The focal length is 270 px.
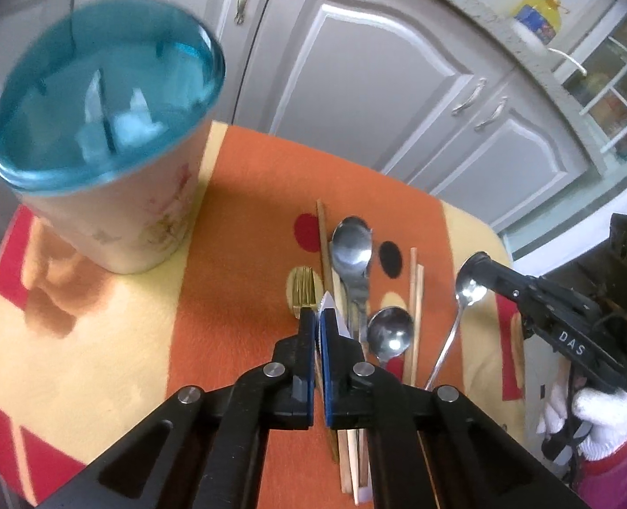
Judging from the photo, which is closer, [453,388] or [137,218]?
[453,388]

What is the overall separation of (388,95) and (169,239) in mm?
477

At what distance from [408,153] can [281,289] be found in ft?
1.69

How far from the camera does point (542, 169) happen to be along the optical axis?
506 millimetres

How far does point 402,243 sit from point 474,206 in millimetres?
602

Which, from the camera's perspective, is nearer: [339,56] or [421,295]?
[421,295]

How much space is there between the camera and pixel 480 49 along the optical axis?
1.003ft

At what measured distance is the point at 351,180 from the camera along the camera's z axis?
0.27m

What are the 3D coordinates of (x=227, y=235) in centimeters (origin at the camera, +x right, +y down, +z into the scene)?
(-6.3, -1.4, 19.4)

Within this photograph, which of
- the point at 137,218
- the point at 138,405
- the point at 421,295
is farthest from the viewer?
the point at 421,295

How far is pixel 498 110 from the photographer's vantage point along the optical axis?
0.40 m

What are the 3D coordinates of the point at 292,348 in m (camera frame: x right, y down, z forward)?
(-0.008, 0.036, 0.099)

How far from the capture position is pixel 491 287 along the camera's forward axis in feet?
0.55

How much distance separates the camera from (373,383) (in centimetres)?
7.4

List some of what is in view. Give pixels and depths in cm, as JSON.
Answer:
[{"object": "large steel spoon", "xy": [352, 246], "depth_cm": 21.2}, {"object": "smaller spoon", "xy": [389, 331], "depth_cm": 18.6}, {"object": "thin metal spoon", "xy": [470, 292], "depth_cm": 18.6}, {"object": "gold fork", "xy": [302, 288], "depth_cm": 19.8}]

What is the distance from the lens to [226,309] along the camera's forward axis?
0.17 meters

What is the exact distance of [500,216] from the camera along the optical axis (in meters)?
0.72

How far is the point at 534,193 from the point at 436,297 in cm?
66.9
